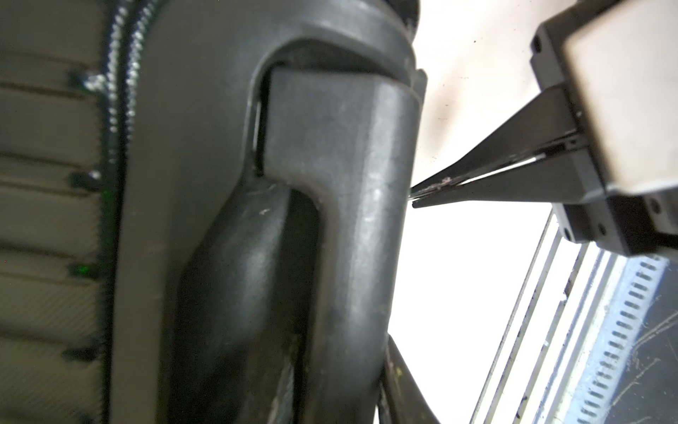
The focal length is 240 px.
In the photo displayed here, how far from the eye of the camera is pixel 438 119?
0.254 meters

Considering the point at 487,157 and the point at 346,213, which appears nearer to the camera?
the point at 346,213

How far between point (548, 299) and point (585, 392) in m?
0.107

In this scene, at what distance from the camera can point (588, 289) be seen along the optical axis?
0.847ft

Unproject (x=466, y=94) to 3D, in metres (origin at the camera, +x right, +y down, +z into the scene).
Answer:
(0.137, -0.116, 0.252)

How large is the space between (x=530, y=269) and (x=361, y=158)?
0.294 meters

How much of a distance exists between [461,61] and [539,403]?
36.3 cm

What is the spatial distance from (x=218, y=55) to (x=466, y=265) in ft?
0.921

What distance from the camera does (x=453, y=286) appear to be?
0.262 m

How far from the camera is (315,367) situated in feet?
0.228

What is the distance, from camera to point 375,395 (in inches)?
2.84

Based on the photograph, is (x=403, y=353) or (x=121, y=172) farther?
(x=403, y=353)

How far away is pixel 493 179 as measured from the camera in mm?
126

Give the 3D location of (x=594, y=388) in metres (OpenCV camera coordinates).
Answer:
(0.285, 0.184, 0.262)

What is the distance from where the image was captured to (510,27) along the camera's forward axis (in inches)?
9.78

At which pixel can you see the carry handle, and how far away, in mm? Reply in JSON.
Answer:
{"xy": [348, 220], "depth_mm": 65}

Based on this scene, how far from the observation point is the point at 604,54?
0.088 metres

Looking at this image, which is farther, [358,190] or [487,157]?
[487,157]
